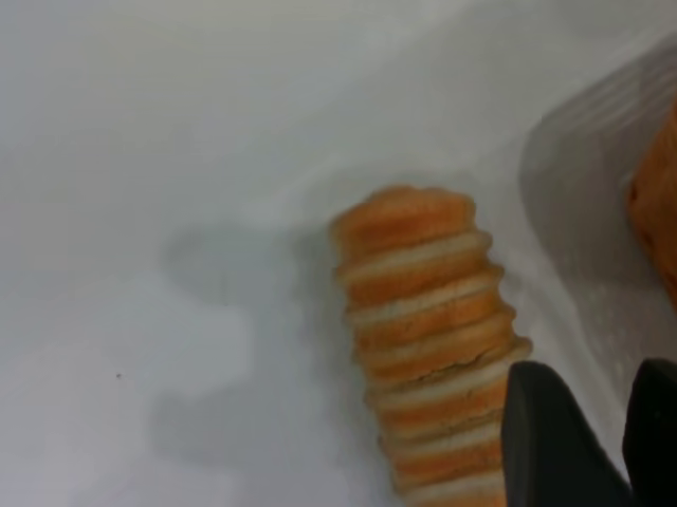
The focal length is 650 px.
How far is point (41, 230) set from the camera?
0.860 ft

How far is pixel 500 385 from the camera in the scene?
21.7 cm

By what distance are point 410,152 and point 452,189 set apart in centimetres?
2.3

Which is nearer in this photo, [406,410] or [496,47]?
[406,410]

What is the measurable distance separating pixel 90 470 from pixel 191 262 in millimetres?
91

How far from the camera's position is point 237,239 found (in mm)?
266

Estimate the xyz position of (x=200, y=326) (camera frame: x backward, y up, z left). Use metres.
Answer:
(-0.263, -0.027, 0.059)

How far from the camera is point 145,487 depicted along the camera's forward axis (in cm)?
25.9

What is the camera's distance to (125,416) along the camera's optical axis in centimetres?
26.0

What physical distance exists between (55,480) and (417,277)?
0.539ft

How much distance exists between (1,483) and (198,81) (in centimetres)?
18.0

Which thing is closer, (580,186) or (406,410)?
(406,410)

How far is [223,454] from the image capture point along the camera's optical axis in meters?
0.26

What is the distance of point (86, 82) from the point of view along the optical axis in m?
0.27

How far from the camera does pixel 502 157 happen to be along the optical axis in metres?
0.27

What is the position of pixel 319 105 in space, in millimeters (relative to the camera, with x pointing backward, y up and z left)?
(-272, 66, 11)

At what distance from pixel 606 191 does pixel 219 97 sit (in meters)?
0.17

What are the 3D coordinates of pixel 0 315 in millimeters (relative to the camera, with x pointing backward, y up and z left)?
(-260, -22, 137)

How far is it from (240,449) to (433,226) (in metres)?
0.12

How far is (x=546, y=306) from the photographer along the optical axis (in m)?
0.27
